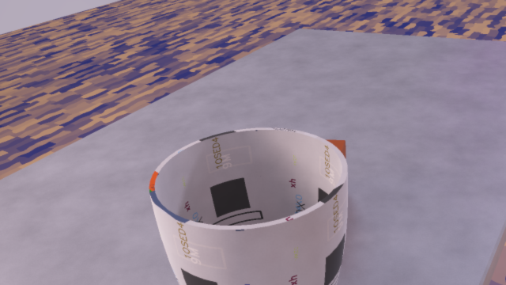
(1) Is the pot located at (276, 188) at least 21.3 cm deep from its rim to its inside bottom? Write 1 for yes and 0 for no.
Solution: 0
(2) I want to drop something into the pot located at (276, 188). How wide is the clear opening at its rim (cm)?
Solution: 12.4 cm
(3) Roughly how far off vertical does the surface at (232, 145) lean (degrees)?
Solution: 0°
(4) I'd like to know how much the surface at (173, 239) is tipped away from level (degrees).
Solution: 88°
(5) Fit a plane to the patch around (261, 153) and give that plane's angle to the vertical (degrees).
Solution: 2°
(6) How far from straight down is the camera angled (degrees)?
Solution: 64°
